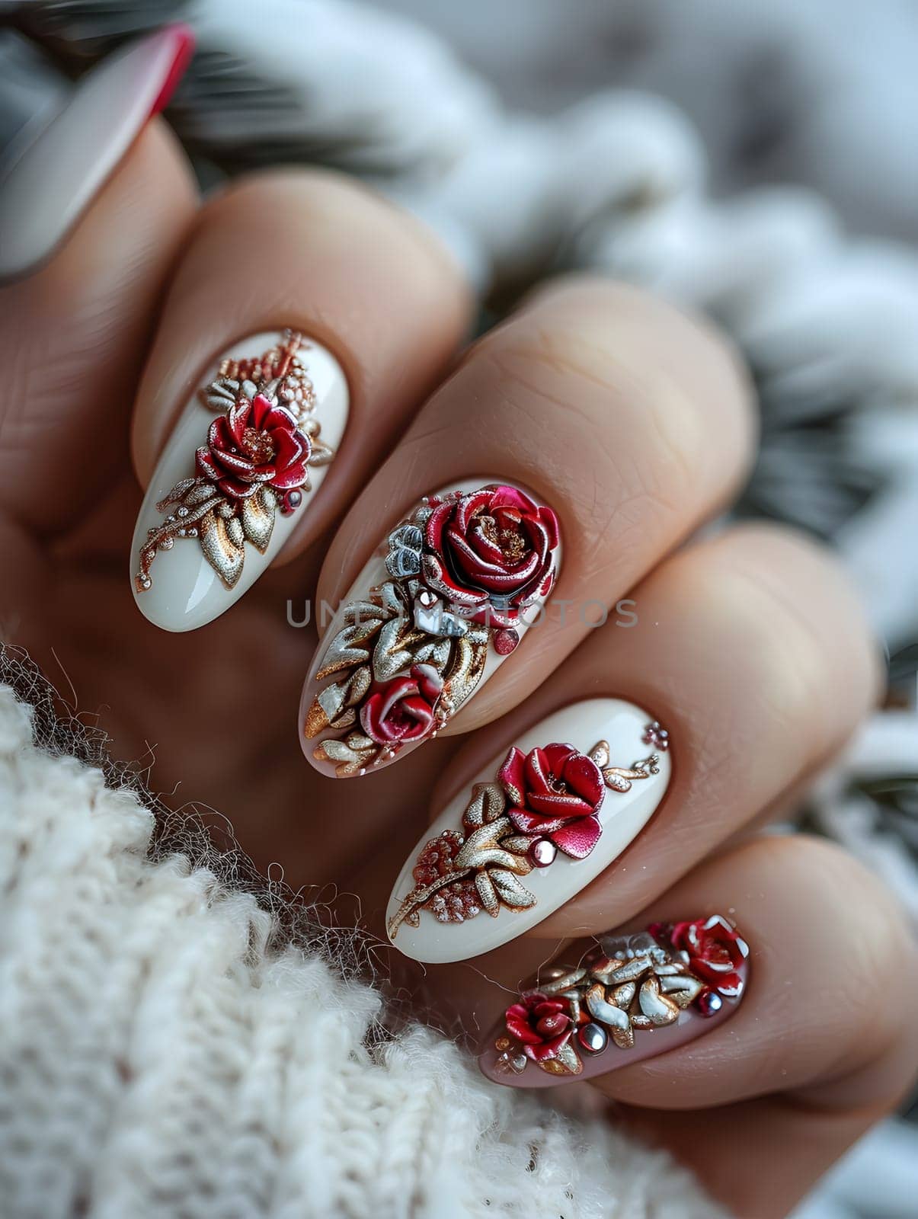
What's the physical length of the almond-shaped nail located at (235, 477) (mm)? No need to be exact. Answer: 20 millimetres
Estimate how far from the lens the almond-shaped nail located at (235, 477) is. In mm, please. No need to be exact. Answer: 77 millimetres
